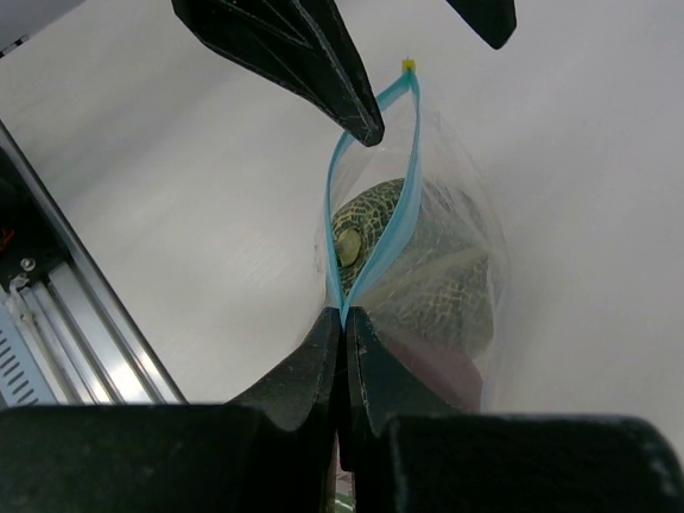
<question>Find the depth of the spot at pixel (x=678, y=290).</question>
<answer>approximately 37.8cm</answer>
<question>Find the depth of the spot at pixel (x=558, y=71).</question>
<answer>approximately 47.3cm</answer>
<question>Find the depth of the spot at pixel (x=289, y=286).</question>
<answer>approximately 43.7cm</answer>
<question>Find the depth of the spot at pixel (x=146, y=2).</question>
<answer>approximately 61.2cm</answer>
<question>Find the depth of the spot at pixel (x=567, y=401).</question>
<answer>approximately 36.2cm</answer>
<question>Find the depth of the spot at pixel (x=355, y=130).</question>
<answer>approximately 16.6cm</answer>
